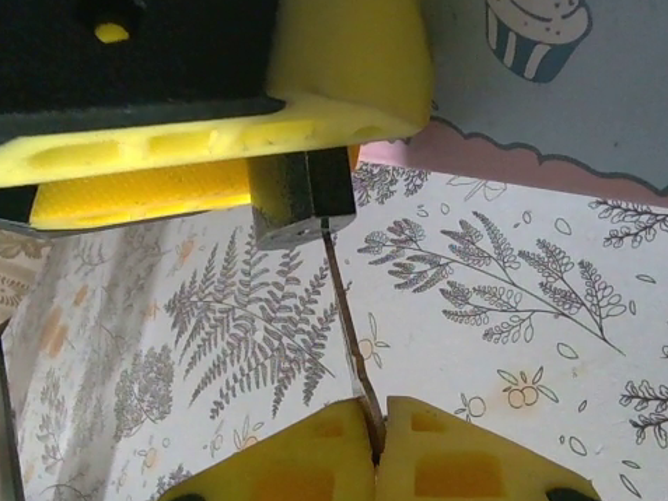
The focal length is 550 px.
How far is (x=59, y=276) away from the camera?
0.53 meters

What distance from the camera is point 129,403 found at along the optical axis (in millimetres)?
318

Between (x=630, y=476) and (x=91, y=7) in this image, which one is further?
(x=630, y=476)

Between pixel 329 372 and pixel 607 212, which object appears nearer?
pixel 607 212

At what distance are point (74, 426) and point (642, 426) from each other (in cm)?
34.3

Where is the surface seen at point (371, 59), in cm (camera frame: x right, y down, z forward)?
(0.5, -2.4, 6.7)

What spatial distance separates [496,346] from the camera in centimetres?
15.9

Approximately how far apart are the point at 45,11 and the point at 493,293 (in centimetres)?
14.4

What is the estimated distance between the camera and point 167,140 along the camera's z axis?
64 millimetres

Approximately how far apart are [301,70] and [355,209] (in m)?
0.03

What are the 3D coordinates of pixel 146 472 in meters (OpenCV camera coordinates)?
(-0.091, 0.108, 0.276)

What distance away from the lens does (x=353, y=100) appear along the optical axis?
65 mm

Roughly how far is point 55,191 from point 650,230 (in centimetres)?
13.7

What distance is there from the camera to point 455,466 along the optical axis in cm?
7.2

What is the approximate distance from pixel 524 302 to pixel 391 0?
0.11 metres

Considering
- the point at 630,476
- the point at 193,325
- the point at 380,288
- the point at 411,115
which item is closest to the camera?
the point at 411,115

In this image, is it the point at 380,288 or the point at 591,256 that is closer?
the point at 591,256

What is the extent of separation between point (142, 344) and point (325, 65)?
0.31 m

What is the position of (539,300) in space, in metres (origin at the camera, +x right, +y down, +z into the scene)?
(0.059, 0.014, 0.154)

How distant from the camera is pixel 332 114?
0.07 m

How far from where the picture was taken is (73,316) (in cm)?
45.2

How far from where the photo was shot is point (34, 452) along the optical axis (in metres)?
0.40

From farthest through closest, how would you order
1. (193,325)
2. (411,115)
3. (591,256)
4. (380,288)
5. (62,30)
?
(193,325) > (380,288) > (591,256) > (411,115) > (62,30)
